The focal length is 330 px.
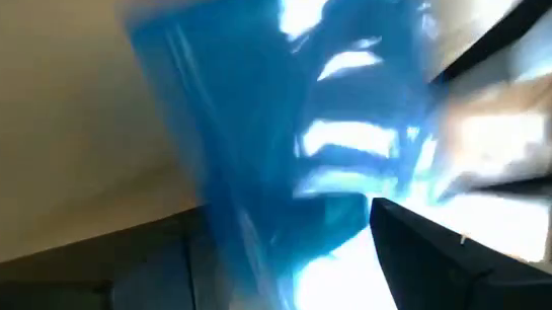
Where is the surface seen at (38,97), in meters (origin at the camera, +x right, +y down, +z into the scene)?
(-0.054, -0.013, 0.075)

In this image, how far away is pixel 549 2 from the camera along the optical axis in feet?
0.414

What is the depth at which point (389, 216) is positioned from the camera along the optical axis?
90mm

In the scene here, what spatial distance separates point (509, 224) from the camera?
321mm

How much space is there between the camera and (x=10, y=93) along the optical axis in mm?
71

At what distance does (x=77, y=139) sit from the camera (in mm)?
82

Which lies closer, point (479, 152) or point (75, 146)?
point (75, 146)

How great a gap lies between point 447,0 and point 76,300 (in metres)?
0.200

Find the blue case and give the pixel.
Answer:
(287, 153)

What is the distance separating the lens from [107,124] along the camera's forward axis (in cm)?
8.5

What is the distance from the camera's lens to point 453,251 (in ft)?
0.220

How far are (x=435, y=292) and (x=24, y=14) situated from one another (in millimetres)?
107

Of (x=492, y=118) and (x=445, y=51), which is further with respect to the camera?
(x=492, y=118)

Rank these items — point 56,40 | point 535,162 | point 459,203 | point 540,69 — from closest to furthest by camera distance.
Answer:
point 56,40, point 540,69, point 459,203, point 535,162

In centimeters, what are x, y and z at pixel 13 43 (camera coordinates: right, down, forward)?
(-5.6, -2.4, 7.0)

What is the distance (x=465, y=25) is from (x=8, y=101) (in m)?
0.213

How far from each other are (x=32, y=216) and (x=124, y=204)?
20mm

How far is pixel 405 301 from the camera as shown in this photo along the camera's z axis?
0.083 metres
